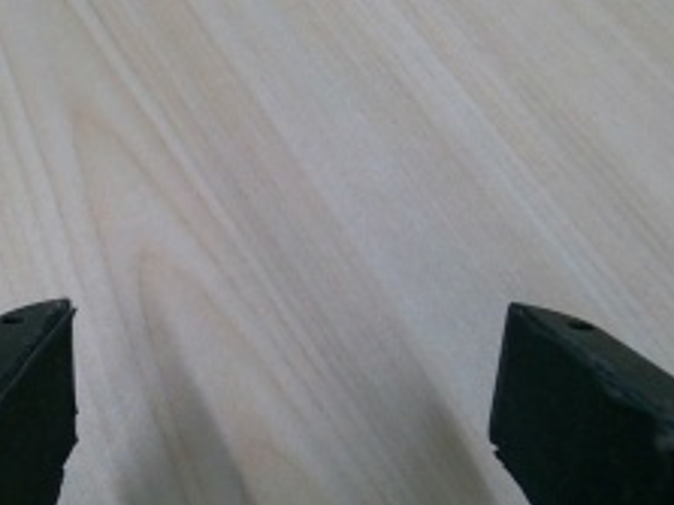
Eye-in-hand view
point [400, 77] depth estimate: 15.5 cm
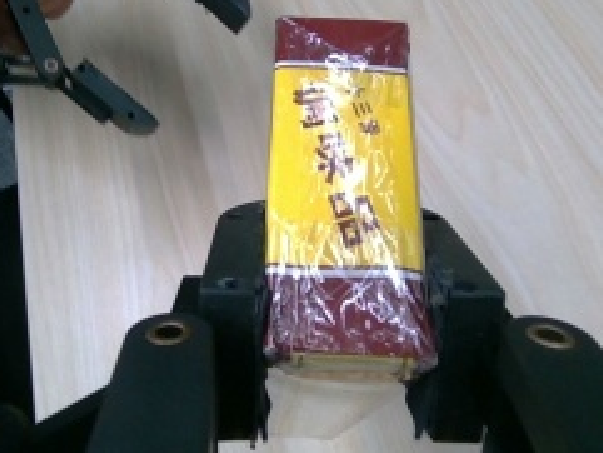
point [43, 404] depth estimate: 24.8 cm
